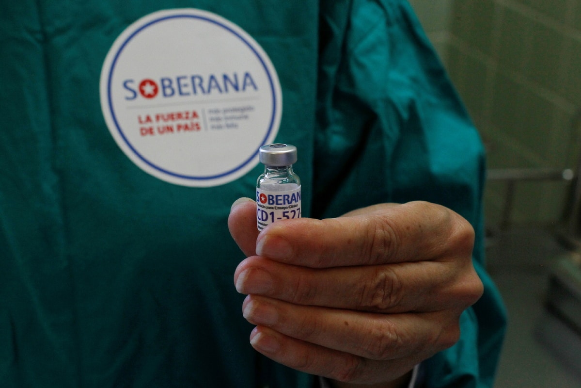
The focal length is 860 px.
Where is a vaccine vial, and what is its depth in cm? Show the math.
Pixel: (277, 185)
Edge pixels: (274, 221), (280, 143)
Size in pixels = sqrt((280 - 274)**2 + (221 - 143)**2) = 78 px
Actual size ~ 2.9 cm
Distance = focal length * actual size / size in pixels = 860 * 2.9 / 78 = 32.0 cm
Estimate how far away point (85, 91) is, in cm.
37.8
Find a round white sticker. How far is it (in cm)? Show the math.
Pixel: (189, 98)
Edge pixels: (116, 40), (257, 150)
Size in pixels = sqrt((257 - 116)**2 + (150 - 40)**2) = 179 px
Actual size ~ 8.0 cm
Distance = focal length * actual size / size in pixels = 860 * 8.0 / 179 = 38.4 cm
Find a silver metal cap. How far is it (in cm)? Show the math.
Pixel: (277, 154)
Edge pixels: (259, 154), (296, 154)
Size in pixels = 296 - 259 = 37 px
Actual size ~ 1.3 cm
Distance = focal length * actual size / size in pixels = 860 * 1.3 / 37 = 30.2 cm
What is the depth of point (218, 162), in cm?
38.9
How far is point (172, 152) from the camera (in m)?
0.39
